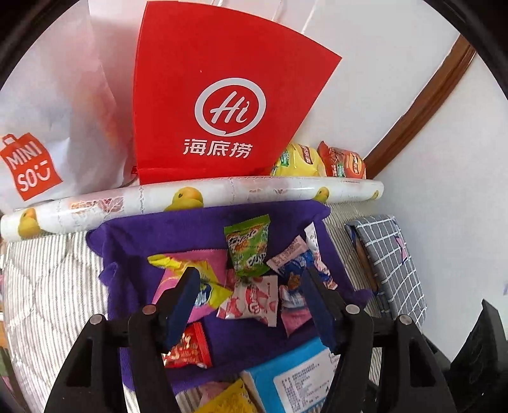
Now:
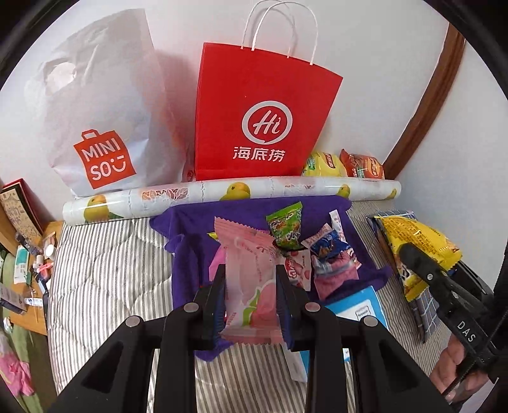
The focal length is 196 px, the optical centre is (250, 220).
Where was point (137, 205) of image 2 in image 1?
[67, 221]
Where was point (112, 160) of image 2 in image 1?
[36, 167]
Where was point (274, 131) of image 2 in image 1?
[239, 119]
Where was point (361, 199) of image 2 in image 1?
[339, 201]
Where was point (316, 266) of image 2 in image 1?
[284, 299]
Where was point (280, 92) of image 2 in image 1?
[250, 67]
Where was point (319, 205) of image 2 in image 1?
[291, 214]
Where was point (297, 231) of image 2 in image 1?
[262, 252]
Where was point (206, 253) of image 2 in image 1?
[149, 281]
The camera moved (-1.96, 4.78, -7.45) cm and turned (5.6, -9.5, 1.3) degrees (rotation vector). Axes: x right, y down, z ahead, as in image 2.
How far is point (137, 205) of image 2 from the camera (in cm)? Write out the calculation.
Match in image 1: (67, 221)
Lens distortion: too large to triangulate
Depth by eye ≈ 27.4 cm
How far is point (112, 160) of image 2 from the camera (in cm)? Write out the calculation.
Match in image 1: (36, 167)
Lens distortion: too large to triangulate
Depth by eye ≈ 23.2 cm
